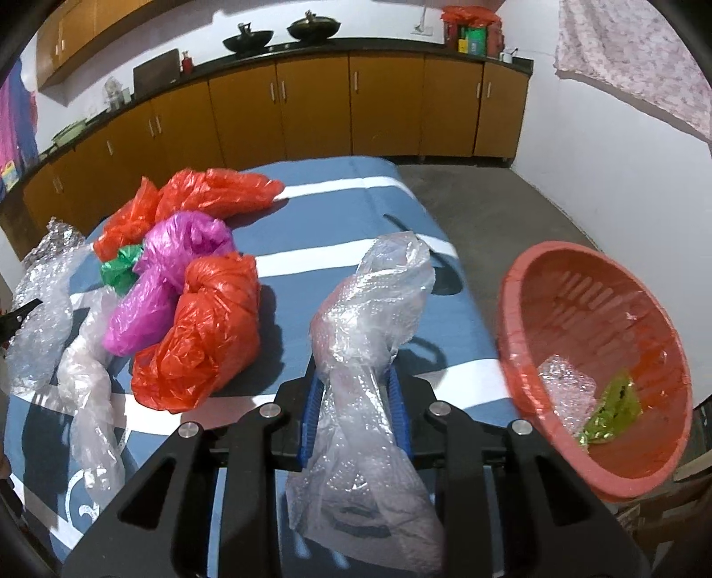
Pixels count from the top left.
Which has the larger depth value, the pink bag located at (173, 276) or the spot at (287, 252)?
The spot at (287, 252)
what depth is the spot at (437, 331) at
170mm
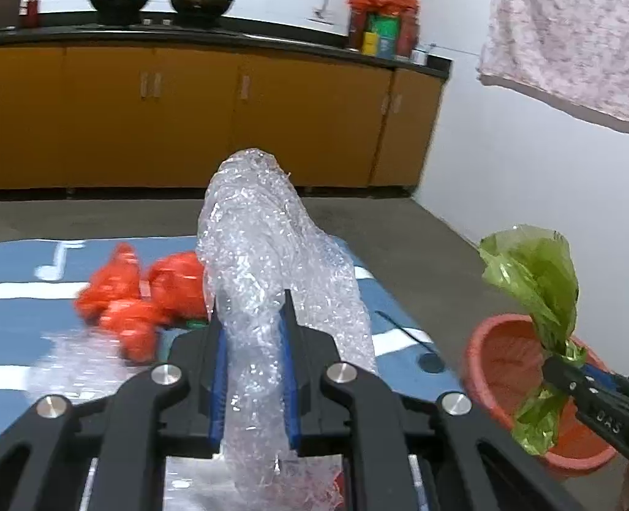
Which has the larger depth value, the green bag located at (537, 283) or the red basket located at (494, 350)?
The red basket
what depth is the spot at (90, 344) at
277mm
